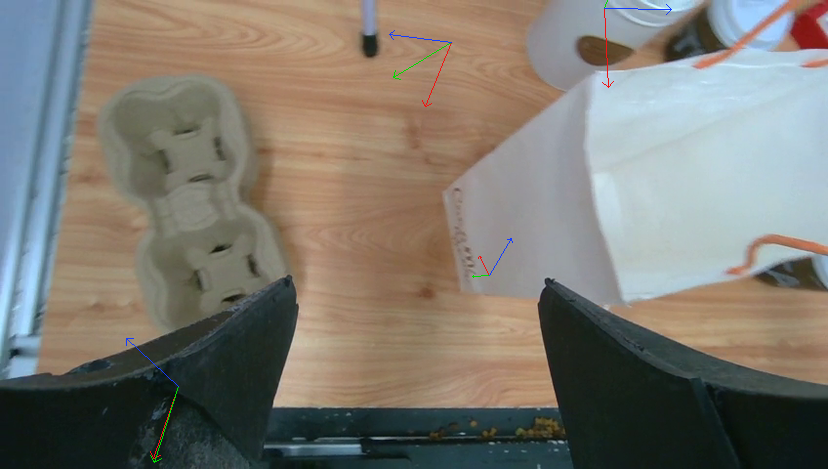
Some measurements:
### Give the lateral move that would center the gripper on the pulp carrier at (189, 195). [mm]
left: 183

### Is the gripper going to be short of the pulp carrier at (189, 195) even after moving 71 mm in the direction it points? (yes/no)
yes

